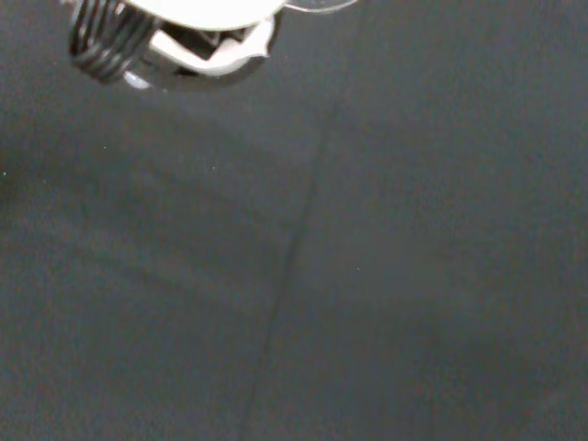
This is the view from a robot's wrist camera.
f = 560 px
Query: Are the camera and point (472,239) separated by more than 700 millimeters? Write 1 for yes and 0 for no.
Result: 0
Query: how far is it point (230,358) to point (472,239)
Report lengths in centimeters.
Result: Roughly 20.2 centimeters in a straight line.
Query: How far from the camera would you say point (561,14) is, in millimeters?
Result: 537 millimeters or so.
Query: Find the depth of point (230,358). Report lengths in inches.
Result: Close to 12.7 inches.
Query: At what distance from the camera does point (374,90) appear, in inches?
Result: 16.7 inches from the camera.
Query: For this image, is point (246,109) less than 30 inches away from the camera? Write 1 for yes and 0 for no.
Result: 1
